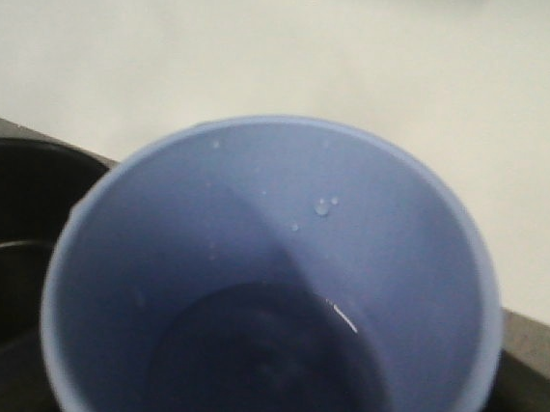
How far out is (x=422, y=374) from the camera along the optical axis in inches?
3.11

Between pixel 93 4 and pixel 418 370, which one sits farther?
pixel 93 4

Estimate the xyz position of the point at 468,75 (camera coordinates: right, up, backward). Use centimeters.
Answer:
(15.0, 10.1, -37.0)

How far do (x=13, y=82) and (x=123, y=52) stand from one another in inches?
6.85

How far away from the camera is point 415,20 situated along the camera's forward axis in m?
0.364

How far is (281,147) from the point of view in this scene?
0.432 feet

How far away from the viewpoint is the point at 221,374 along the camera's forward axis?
11.7 centimetres

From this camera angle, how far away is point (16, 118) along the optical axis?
594 mm

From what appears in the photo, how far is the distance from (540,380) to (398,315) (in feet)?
0.134

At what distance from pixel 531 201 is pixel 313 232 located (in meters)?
0.336

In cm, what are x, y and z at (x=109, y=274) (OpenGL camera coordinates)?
(-3.4, -1.4, -9.7)

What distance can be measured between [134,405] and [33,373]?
0.059 ft

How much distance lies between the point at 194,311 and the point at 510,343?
391 millimetres

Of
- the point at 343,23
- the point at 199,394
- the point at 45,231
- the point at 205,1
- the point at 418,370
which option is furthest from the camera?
the point at 205,1

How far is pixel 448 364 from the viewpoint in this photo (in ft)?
0.273

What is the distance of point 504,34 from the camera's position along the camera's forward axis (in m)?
0.346

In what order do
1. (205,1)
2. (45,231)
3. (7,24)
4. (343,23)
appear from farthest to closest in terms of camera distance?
(7,24) > (205,1) > (343,23) > (45,231)

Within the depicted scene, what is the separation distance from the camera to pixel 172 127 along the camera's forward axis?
512 mm

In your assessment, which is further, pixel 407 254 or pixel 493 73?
pixel 493 73

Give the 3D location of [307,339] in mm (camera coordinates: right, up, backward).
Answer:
(9, -37, -133)

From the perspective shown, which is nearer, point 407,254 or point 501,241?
point 407,254

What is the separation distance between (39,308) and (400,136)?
31.4cm

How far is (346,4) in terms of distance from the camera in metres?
0.377
